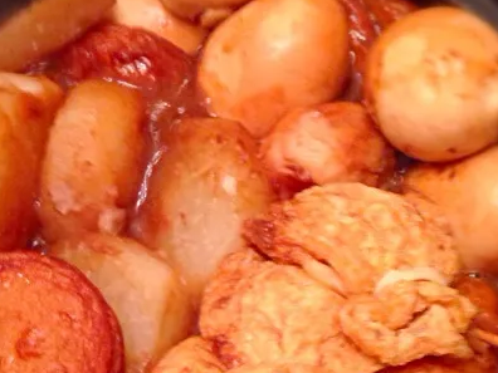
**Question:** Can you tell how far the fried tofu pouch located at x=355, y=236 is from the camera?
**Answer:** I'd estimate 421 millimeters.

